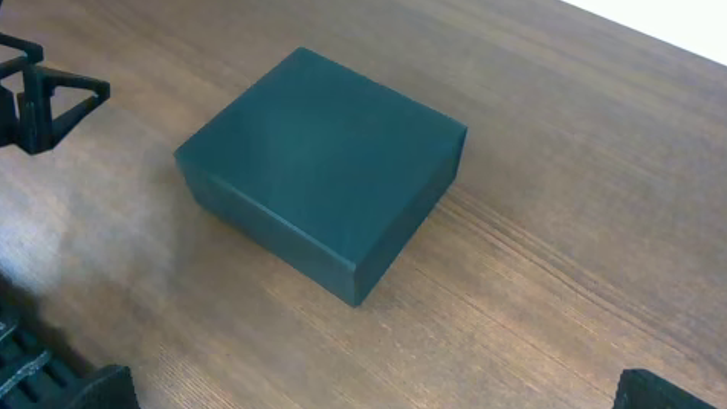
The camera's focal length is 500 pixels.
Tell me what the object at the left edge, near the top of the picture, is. It is a black, angular piece with an open frame, likely part of the gripper.
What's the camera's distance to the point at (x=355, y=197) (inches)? 16.7
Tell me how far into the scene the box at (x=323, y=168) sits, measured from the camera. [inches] 17.3
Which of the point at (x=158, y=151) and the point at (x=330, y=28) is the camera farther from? point at (x=330, y=28)
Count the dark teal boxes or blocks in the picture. There is one dark teal box-shaped block.
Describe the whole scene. A plain dark teal, box-shaped object rests on a brown wood-grain surface. Dark parts, probably belonging to the gripper, poke in at the left edge and the lower corners. A bright white area shows in the top right corner.
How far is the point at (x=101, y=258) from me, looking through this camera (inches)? 19.2
